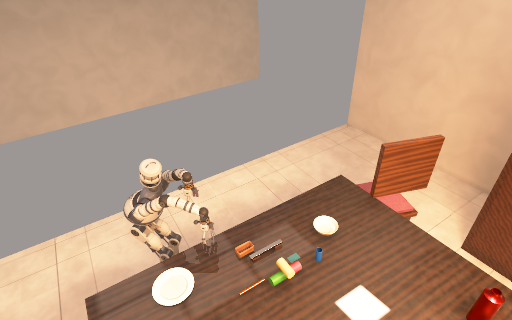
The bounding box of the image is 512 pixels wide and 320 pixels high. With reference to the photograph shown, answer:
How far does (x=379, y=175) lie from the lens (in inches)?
91.61

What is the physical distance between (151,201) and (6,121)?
461.0cm

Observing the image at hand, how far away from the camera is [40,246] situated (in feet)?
10.450

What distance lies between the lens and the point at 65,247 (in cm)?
316.0

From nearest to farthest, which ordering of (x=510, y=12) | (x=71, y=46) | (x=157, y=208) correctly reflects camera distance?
(x=157, y=208) < (x=510, y=12) < (x=71, y=46)

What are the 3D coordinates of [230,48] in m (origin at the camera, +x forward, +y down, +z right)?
(6.474, -2.427, -0.555)

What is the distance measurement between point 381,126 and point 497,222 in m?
2.269

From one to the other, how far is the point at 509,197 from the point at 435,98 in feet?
5.576

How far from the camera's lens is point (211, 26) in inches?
237.40

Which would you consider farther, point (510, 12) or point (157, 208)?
point (510, 12)

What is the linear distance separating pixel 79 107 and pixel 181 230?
11.985 ft

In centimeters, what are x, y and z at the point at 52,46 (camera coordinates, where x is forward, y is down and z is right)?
(480.6, -183.4, -328.8)

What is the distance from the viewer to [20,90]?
4849mm

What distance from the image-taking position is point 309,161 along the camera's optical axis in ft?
14.014

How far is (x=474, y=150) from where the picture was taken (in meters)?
3.533

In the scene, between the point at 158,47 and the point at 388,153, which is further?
the point at 158,47

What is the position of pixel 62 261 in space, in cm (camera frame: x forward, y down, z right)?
(301.3, 102.8, -196.0)

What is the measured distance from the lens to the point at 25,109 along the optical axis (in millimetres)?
5005

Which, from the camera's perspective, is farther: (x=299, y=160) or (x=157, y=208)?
(x=299, y=160)

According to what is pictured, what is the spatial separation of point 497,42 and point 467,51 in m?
0.280

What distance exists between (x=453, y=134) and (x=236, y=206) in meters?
2.818

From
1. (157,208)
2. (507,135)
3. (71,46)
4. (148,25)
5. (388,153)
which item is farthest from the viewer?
(148,25)

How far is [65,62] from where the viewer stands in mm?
4999
